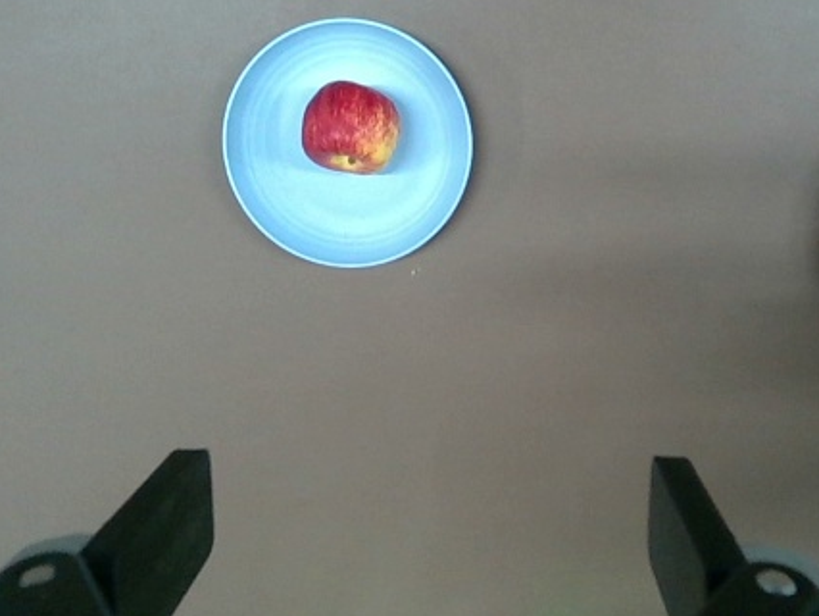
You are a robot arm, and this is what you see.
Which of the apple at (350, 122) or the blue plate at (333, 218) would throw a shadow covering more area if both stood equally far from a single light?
the blue plate
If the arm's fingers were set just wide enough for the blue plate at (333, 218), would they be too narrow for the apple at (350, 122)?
no
